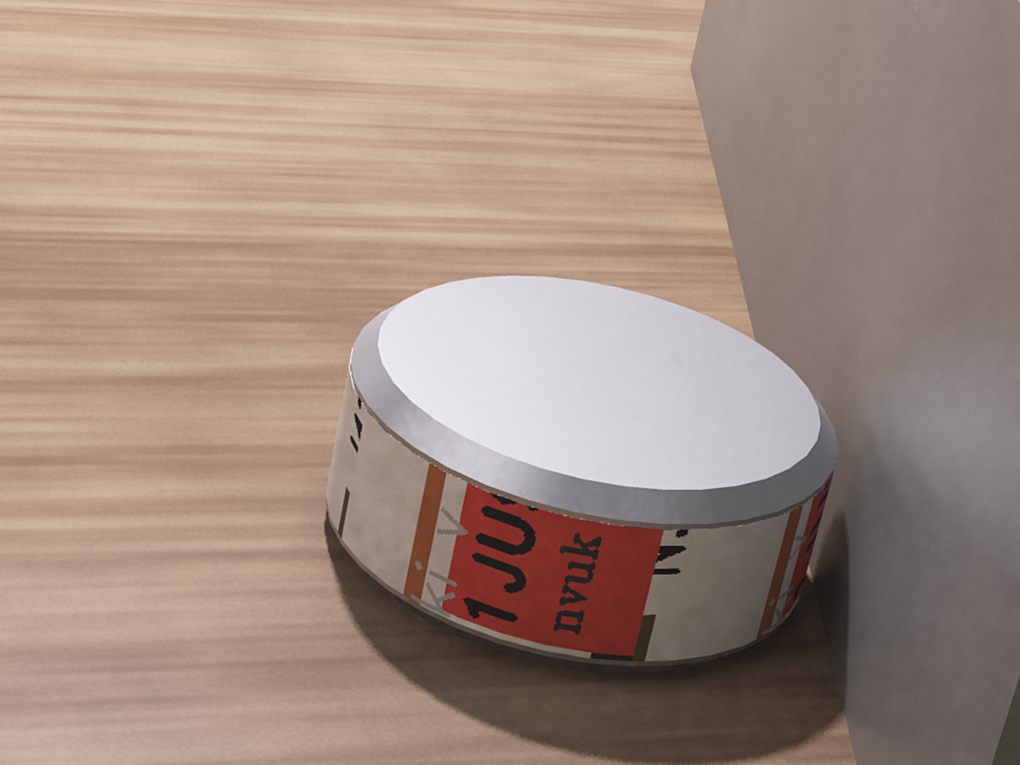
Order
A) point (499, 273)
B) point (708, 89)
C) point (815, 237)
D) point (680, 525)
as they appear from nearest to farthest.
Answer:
1. point (680, 525)
2. point (815, 237)
3. point (499, 273)
4. point (708, 89)

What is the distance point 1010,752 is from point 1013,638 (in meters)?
0.01

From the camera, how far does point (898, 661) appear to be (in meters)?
0.44

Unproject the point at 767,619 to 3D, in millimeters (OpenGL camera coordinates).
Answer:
(43, -40, -473)

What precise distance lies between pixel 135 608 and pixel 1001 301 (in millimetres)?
147

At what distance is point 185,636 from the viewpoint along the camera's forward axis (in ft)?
1.48

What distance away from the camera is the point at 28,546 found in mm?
465

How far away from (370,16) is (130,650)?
1.038 feet

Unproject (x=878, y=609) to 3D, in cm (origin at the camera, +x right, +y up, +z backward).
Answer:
(5.9, -3.7, -45.5)

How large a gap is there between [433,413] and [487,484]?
17 mm

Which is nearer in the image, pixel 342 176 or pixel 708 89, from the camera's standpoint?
pixel 342 176

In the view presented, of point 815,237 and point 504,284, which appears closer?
point 504,284

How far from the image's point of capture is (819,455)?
474mm

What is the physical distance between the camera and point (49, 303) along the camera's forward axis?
1.792 feet

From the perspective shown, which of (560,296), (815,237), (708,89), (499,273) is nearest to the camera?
(560,296)

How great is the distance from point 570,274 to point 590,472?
0.16m

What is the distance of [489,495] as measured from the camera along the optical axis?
1.472 ft

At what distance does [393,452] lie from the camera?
0.46 meters

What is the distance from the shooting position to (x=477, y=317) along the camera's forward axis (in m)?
0.49

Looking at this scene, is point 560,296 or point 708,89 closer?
point 560,296

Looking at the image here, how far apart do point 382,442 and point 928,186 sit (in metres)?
0.10

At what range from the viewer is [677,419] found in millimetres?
473

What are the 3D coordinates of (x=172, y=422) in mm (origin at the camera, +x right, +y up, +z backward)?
(-61, -7, -513)
